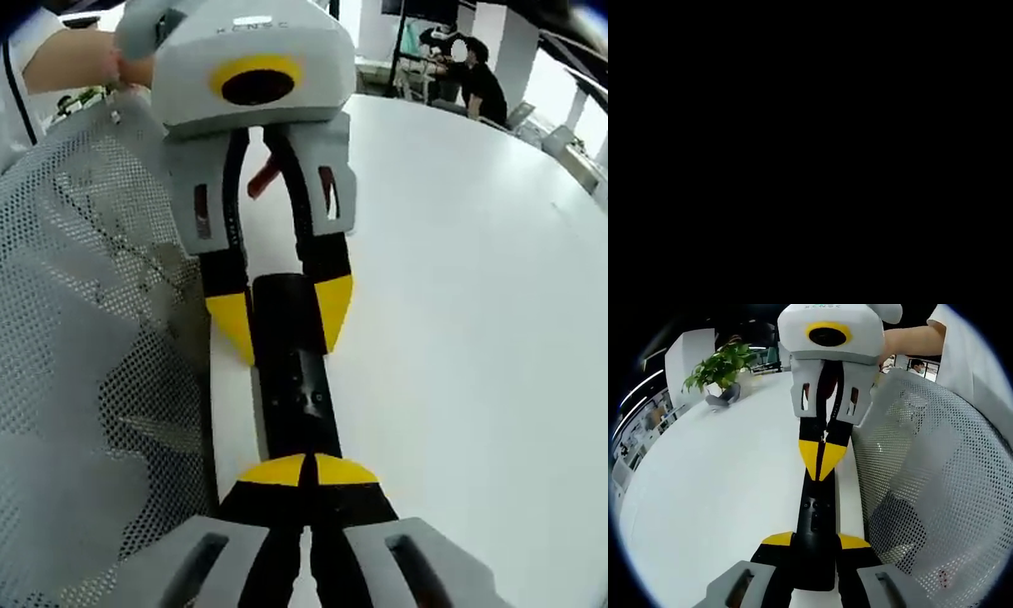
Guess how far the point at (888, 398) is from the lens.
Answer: approx. 182 mm
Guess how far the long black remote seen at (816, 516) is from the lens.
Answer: approx. 134 mm
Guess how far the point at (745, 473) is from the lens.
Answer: approx. 182 mm
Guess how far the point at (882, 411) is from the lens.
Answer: approx. 194 mm
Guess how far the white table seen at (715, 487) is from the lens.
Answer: approx. 161 mm
